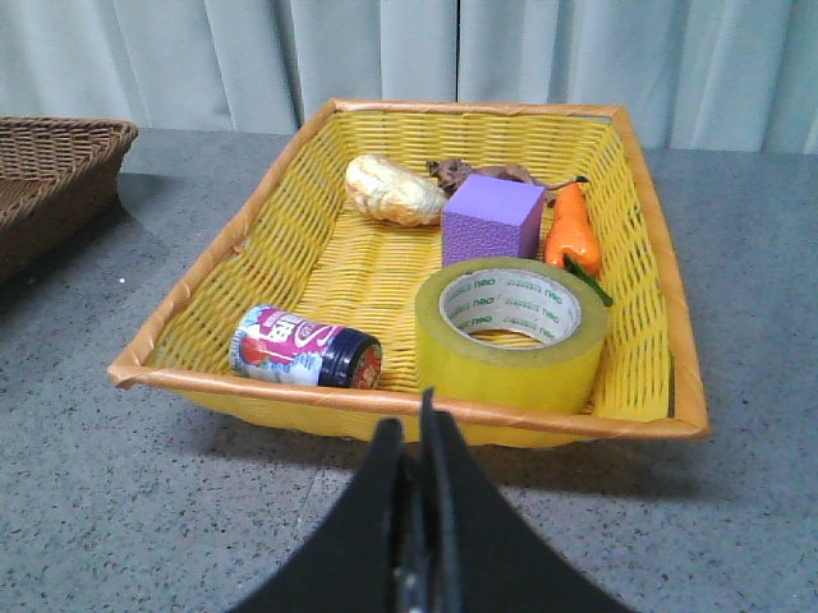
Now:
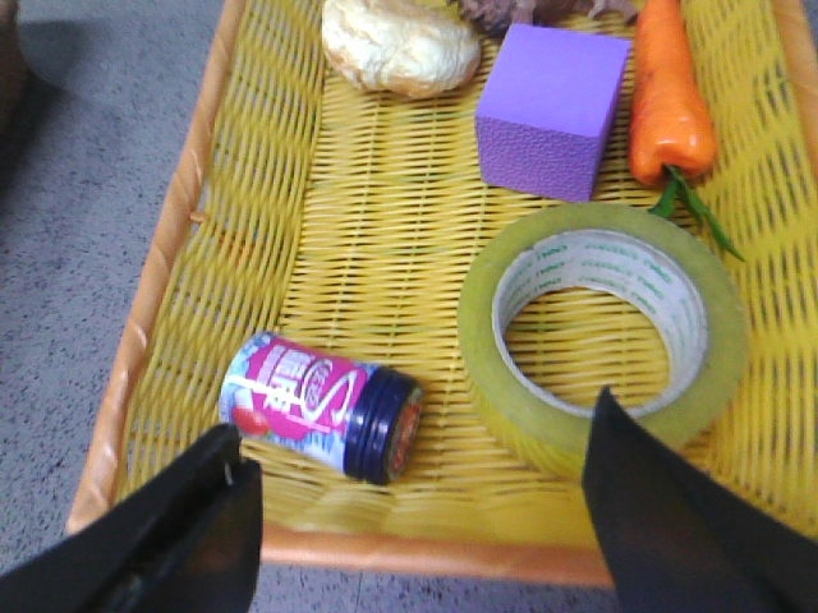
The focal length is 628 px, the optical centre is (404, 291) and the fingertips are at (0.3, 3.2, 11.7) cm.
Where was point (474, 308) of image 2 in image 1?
[427, 295]
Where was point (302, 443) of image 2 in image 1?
[289, 366]
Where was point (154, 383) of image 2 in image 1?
[186, 321]
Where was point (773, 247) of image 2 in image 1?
[632, 296]
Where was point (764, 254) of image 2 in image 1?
[627, 302]
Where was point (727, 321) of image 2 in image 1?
[595, 313]
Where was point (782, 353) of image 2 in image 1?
[635, 345]
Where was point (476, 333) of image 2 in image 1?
[427, 306]
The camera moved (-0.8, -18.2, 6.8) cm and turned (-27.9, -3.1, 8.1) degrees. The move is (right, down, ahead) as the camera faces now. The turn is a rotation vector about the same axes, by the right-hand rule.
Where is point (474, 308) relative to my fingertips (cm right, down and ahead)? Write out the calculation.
Match in image 1: (427, 295)
Lens distortion: small
Without the rotation = (427, 295) rotated by (27.9, 3.1, -8.1) degrees = (443, -43)
Parallax in y = -43 - 308 = -351 px
Pixels from centre = -43 - 291 = -334 px
Depth = (focal length · move down - pixels from centre · move ahead) / parallax = (628 · (-18.2) - (-334) · 6.8) / (-351) = (-11429.6 - (-2271.2)) / (-351) = -9158.4 / (-351) = 26.1 cm
Right of the camera = (x - centre x) · depth / focal length = (474 - 404) · 26.1 / 628 = 2.9 cm
Down from the camera = (y - centre y) · depth / focal length = (308 - 291) · 26.1 / 628 = 0.7 cm
From the fingertips = (right, down, depth) - fingertips = (2.9, 0.7, 26.1) - (0.3, 3.2, 11.7) = (2.6, -2.5, 14.4) cm
Between the fingers? no
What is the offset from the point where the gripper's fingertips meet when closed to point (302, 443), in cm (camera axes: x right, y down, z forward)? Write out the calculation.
Match in image 1: (289, 366)
Lens distortion: small
Without the rotation = (289, 366) rotated by (27.9, 3.1, -8.1) degrees = (308, 65)
Parallax in y = 65 - 443 = -378 px
Pixels from centre = 65 - 291 = -226 px
Depth = (focal length · move down - pixels from centre · move ahead) / parallax = (628 · (-18.2) - (-226) · 6.8) / (-378) = (-11429.6 - (-1536.8)) / (-378) = -9892.8 / (-378) = 26.2 cm
Right of the camera = (x - centre x) · depth / focal length = (302 - 404) · 26.2 / 628 = -4.3 cm
Down from the camera = (y - centre y) · depth / focal length = (443 - 291) · 26.2 / 628 = 6.3 cm
From the fingertips = (right, down, depth) - fingertips = (-4.3, 6.3, 26.2) - (0.3, 3.2, 11.7) = (-4.6, 3.1, 14.5) cm
Between the fingers? no
